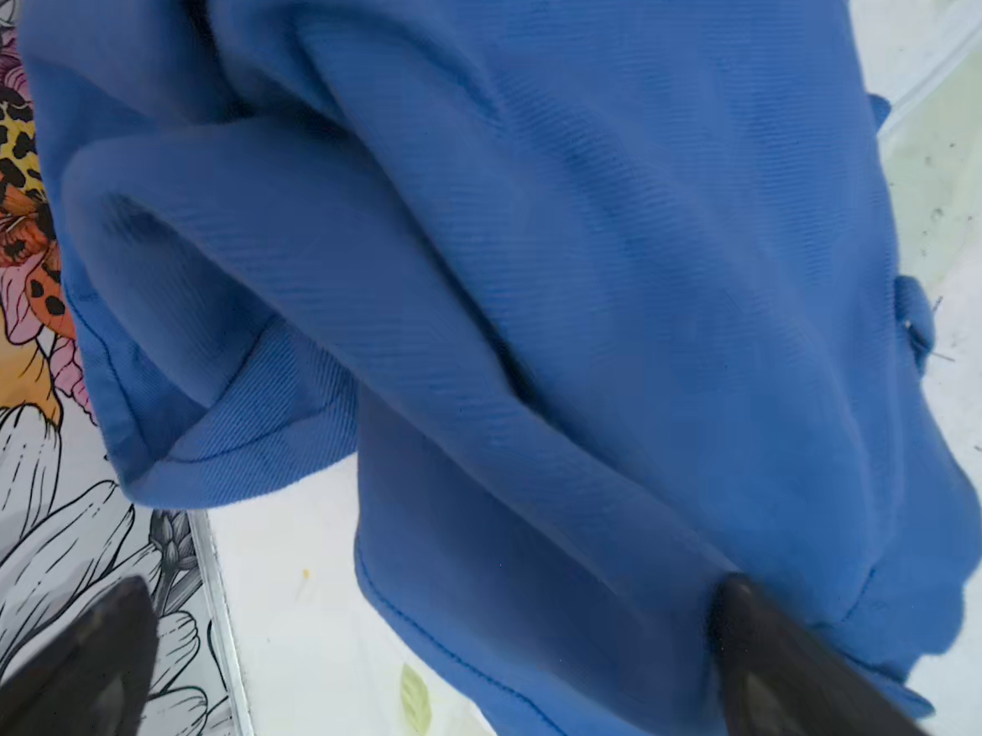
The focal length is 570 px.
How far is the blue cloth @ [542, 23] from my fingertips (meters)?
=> 0.094 meters in a straight line.
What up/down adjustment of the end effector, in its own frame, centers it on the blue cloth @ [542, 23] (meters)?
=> You'd move 0.083 meters up.
